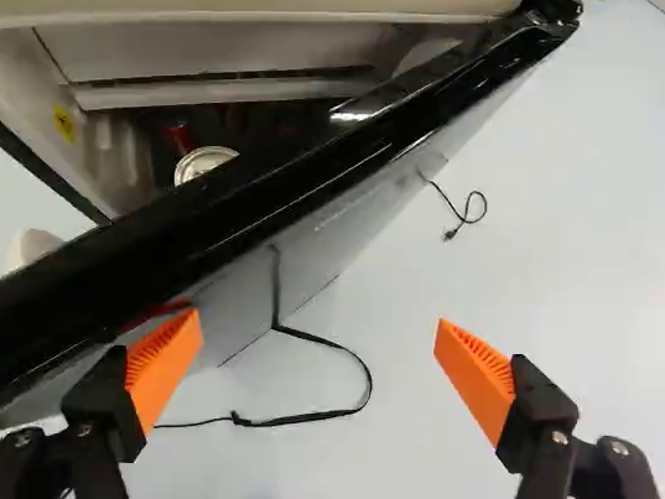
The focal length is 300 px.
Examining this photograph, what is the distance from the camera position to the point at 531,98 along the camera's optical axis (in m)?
1.523

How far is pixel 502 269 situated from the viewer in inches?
44.86

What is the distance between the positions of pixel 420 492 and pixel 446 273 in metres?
0.674

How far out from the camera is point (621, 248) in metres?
1.302

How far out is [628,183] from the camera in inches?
57.32

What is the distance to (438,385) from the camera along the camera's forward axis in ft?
3.074

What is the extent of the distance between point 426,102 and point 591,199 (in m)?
1.600

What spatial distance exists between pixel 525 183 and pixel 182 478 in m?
1.608

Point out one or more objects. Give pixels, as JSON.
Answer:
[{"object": "black cord", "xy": [312, 338]}]

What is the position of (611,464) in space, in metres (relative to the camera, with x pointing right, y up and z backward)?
(0.091, -0.070, -0.094)

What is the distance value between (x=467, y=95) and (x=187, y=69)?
27.7cm

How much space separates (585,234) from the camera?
1.286 m

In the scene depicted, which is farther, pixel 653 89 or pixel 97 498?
pixel 653 89

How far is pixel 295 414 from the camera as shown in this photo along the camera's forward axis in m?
0.821

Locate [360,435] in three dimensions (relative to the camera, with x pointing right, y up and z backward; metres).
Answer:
(0.080, -0.537, -0.837)

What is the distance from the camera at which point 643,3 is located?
2.313 meters

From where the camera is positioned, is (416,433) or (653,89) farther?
(653,89)

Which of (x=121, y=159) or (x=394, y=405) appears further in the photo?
(x=394, y=405)
